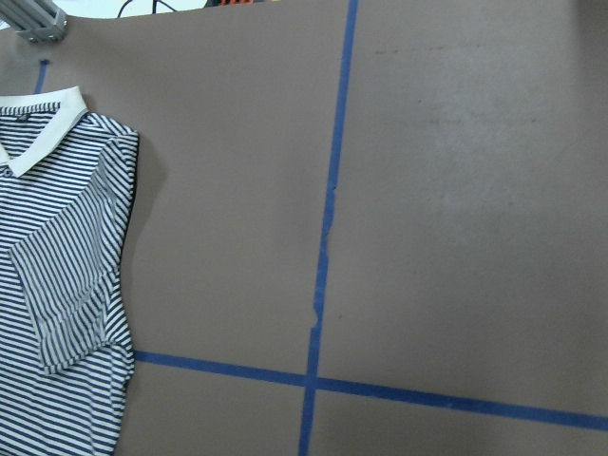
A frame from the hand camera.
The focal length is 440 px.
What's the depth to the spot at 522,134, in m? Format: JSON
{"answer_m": 0.384}
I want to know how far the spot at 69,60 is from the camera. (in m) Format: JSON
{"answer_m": 0.563}
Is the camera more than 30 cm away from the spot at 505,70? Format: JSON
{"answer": true}
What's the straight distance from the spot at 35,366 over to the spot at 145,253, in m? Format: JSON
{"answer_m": 0.160}
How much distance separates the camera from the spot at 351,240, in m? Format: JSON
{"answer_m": 0.399}
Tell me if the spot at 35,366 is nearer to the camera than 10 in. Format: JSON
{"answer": false}
